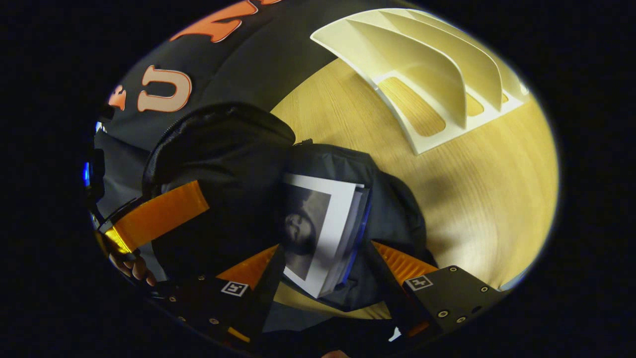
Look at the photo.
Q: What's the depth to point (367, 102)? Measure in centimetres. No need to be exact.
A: Approximately 24 centimetres.
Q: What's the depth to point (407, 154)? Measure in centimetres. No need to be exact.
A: Approximately 18 centimetres.
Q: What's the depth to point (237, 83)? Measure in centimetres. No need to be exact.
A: Approximately 40 centimetres.
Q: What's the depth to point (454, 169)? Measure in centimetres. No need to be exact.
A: Approximately 13 centimetres.
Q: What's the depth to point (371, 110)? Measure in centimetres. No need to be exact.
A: Approximately 23 centimetres.
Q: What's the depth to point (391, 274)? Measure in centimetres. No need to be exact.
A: Approximately 8 centimetres.
